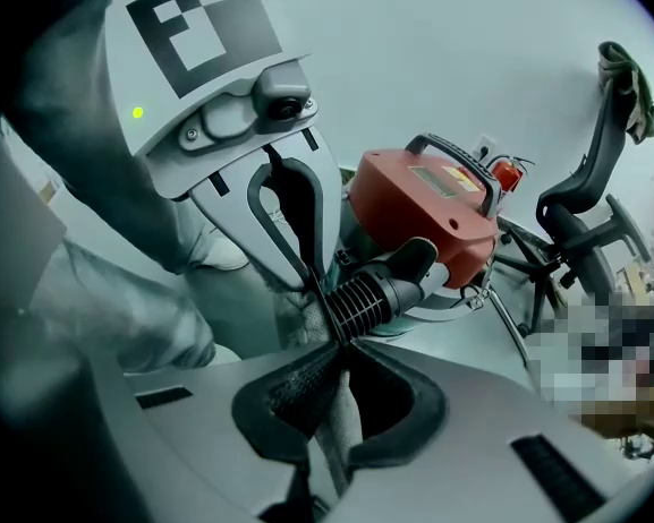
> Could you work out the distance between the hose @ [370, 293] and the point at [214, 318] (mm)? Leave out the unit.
573
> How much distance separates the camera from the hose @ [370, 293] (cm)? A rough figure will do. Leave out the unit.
15
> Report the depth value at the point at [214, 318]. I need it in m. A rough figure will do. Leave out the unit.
0.51
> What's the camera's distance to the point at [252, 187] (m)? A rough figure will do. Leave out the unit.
0.10
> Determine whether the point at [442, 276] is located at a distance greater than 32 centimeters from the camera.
No.
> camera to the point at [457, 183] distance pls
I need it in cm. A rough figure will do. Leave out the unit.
19
